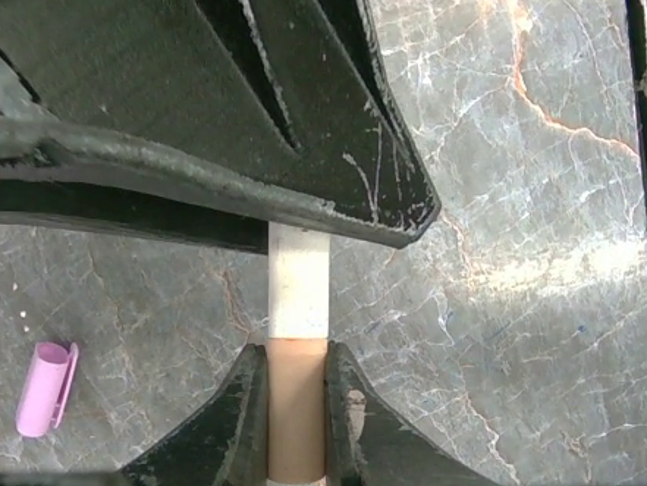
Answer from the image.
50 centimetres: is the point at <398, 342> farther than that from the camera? No.
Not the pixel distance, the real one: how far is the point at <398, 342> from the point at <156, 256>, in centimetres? 11.9 centimetres.
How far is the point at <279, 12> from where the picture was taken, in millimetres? 100 millimetres.
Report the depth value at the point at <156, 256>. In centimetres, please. 29.0 centimetres.
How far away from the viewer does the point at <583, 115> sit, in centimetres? 28.1 centimetres.
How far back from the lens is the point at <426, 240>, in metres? 0.288 metres.
